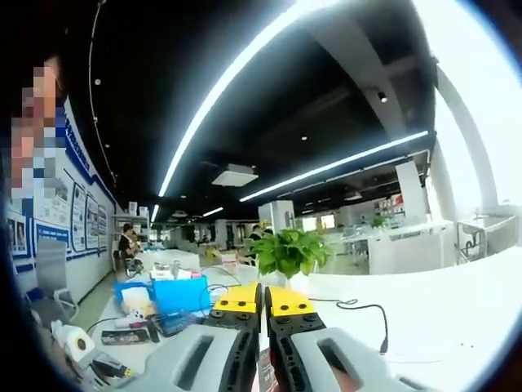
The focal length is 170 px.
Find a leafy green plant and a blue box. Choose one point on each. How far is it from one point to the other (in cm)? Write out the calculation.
Leafy green plant: at (287, 249), depth ≈ 70.6 cm
Blue box: at (181, 291), depth ≈ 51.0 cm
Offset in the image plane ≈ 41.9 cm
Depth offset = 70.6 − 51.0 = 19.6 cm
Total distance = √(offset in the image plane² + depth offset²) = √(41.9² + 19.6²) = 46.3 cm
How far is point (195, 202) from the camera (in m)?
5.582
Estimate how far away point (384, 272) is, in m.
0.757
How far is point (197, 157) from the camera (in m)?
3.389
